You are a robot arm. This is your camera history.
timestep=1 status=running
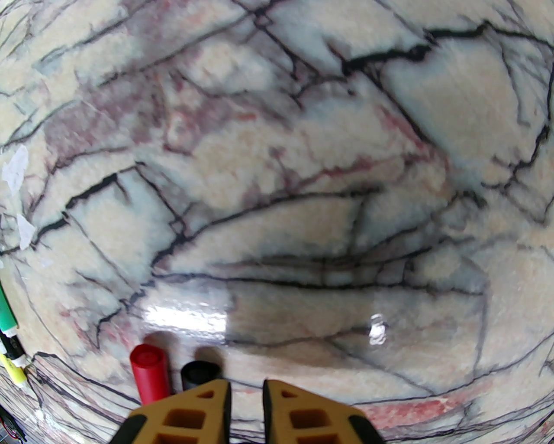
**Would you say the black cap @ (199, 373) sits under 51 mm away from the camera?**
No.

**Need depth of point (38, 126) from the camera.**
~111 mm.

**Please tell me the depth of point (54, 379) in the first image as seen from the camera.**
~152 mm.

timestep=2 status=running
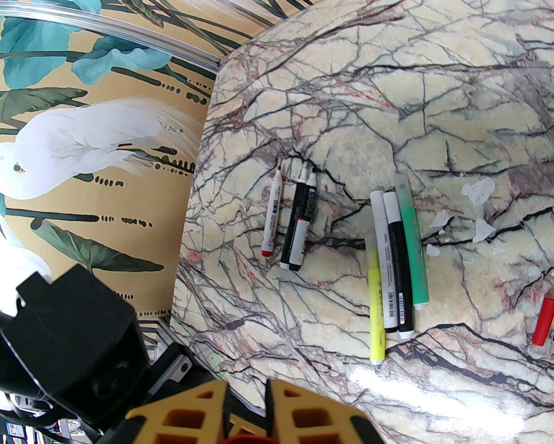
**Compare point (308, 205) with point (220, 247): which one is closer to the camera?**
Point (308, 205).

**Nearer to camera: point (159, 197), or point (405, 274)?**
Point (405, 274).

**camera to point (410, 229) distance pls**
~242 mm.

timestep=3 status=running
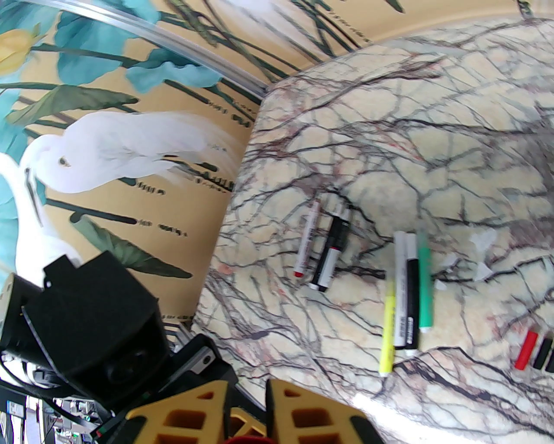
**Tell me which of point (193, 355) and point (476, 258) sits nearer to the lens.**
Point (193, 355).

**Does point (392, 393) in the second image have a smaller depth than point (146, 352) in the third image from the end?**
No.

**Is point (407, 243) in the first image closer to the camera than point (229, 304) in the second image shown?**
Yes.

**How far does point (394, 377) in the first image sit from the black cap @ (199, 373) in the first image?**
~81 mm.

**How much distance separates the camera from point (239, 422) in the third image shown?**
~117 mm.

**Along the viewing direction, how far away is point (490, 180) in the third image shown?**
~238 mm.

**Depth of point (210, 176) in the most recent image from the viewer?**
~783 mm.

